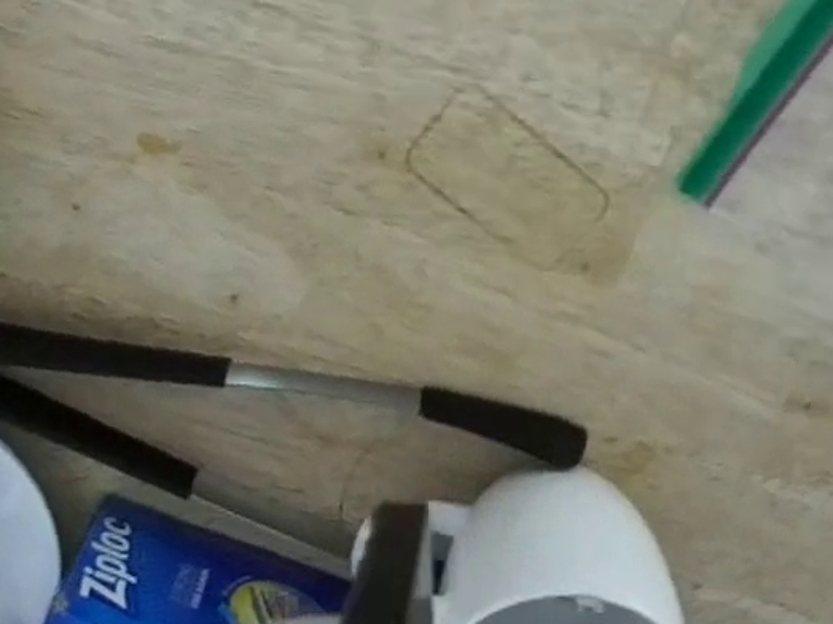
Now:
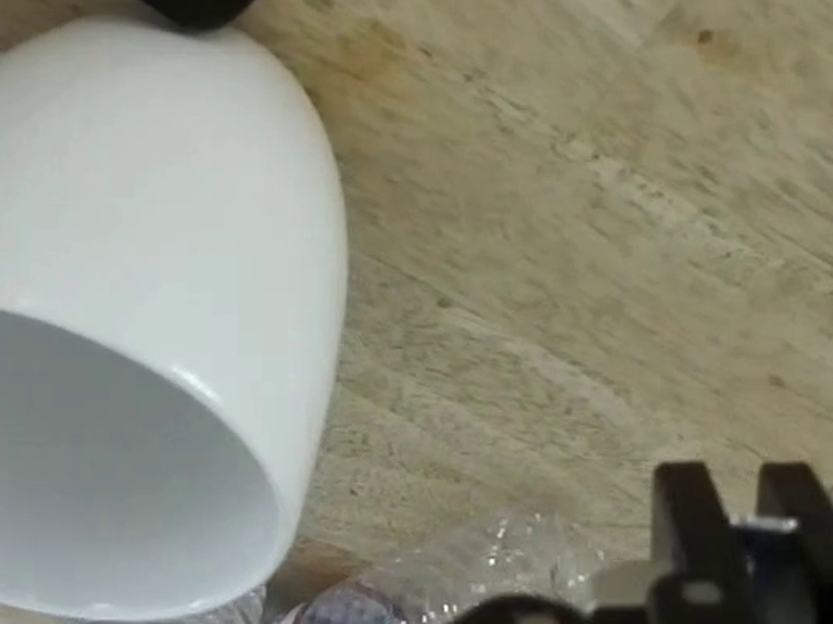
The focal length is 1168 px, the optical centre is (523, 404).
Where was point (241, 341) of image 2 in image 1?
[649, 597]
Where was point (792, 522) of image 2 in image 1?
on the gripper
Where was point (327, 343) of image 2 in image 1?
[668, 603]
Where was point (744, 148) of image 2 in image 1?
out of view
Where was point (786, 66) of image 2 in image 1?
out of view
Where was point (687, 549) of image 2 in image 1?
on the gripper
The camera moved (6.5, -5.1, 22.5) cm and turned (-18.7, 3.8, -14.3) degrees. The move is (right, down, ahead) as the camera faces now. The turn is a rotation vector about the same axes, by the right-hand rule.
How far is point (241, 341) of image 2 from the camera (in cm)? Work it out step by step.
Match in image 1: (649, 597)
Lens distortion: small
With the camera's turn undone = (649, 597) rotated by (18.7, -3.8, 14.3) degrees = (567, 232)
Shift in x = 567 − 241 = 326 px
Pixels from centre = 567 − 523 = 44 px
Depth = (focal length × move right − pixels from centre × move ahead) / shift = (1168 × 6.5 − 44 × 22.5) / 326 = (7592 − 990) / 326 = 6602 / 326 = 20.3 cm
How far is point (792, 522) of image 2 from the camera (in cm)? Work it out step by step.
Match in image 1: it moves with the camera, so can't triangulate
Estimated depth ≈ 14.8 cm
